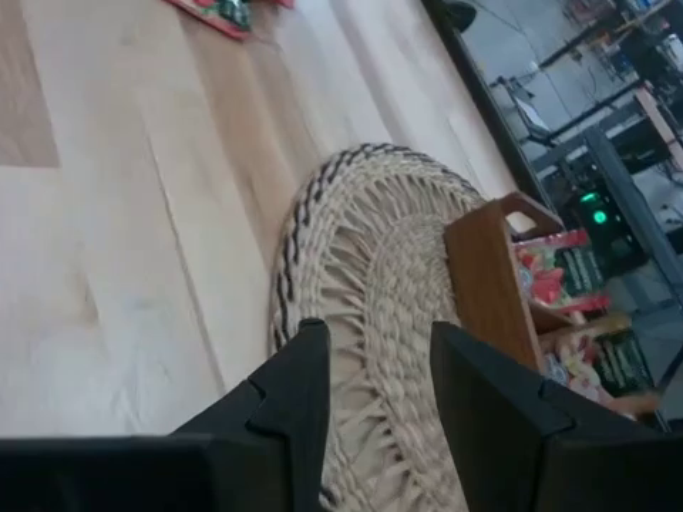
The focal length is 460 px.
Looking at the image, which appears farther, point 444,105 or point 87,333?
point 444,105

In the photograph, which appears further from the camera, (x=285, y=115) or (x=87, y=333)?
(x=285, y=115)

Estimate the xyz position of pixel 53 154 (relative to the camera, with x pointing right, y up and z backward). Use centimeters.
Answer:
(-12.3, 4.3, -19.5)

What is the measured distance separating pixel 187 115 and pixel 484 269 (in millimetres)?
220

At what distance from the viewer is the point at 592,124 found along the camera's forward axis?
9.453ft

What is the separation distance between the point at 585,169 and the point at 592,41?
0.93 m

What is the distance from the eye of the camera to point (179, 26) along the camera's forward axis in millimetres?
283

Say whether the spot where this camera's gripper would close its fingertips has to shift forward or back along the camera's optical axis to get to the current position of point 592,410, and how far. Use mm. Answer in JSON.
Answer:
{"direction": "back", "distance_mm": 44}

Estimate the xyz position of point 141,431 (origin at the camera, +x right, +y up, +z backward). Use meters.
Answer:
(-0.075, -0.066, -0.171)

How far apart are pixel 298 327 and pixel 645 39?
340.5cm

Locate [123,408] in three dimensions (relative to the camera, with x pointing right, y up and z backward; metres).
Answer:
(-0.082, -0.057, -0.170)

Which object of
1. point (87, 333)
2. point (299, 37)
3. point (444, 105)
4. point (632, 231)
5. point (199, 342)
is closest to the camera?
point (87, 333)

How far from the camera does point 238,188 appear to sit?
0.26 meters

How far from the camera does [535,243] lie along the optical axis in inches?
14.63

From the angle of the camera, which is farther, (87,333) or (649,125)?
(649,125)

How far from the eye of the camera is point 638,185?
2667 mm

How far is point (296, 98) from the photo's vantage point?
331mm

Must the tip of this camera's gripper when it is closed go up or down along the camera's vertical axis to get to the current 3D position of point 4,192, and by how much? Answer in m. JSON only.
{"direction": "up", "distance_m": 0.044}

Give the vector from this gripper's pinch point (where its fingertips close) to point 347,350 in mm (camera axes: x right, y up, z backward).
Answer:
(-6, -32, -143)

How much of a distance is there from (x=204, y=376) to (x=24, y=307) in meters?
0.07

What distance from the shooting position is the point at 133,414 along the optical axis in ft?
0.56

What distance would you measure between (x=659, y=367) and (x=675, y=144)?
1.54 meters

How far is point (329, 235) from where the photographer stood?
0.28m

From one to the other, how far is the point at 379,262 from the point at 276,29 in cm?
19.9

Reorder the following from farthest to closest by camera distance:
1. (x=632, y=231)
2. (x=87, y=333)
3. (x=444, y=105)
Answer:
(x=632, y=231)
(x=444, y=105)
(x=87, y=333)

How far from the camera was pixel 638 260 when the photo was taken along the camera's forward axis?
99.03 inches

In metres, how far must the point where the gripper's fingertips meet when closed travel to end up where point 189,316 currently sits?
0.12
